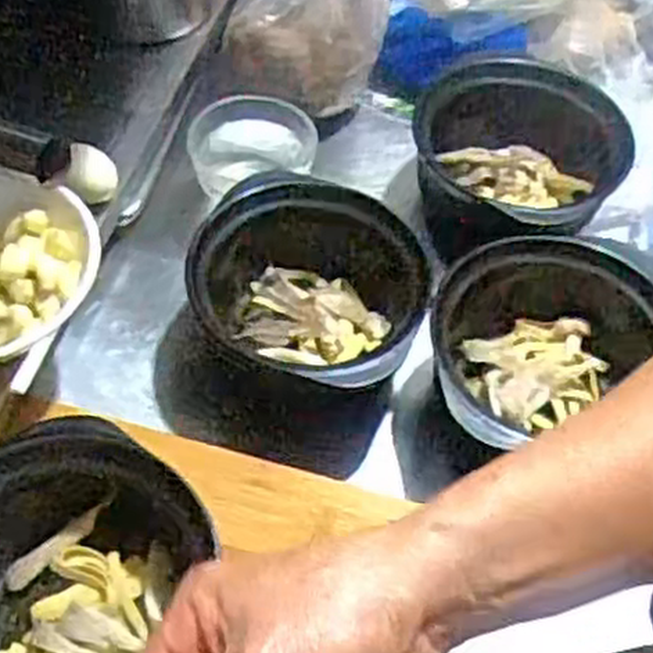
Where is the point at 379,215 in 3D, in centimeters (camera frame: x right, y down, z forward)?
(3.9, -8.2, 71.5)

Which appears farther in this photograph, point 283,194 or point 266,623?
point 283,194

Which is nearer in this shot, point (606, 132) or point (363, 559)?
point (363, 559)

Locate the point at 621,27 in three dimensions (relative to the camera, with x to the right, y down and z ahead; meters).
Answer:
(0.270, -0.274, 0.901)

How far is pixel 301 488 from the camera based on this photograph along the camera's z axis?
2.059 ft

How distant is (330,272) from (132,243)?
0.16 metres

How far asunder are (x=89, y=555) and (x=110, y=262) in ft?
0.85

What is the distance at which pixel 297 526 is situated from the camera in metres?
0.61

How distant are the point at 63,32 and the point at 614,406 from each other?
22.32 inches

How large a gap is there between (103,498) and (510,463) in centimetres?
27.6

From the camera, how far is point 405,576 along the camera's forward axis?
1.175ft

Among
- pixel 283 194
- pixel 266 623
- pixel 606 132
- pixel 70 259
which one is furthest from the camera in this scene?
pixel 606 132

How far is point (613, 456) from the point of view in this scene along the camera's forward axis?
1.240ft

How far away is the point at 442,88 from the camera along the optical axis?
0.79 m

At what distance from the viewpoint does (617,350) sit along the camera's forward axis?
0.71 meters

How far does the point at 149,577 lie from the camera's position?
1.847 ft

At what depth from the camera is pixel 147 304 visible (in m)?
0.74

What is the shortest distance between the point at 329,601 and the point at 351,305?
39.3cm

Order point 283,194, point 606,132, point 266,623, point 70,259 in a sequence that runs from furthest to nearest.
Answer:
point 606,132
point 283,194
point 70,259
point 266,623

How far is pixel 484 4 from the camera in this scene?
34.20 inches

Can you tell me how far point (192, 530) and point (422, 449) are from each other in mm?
209

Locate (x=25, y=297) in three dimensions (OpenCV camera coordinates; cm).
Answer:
(-20.1, -2.0, 63.4)
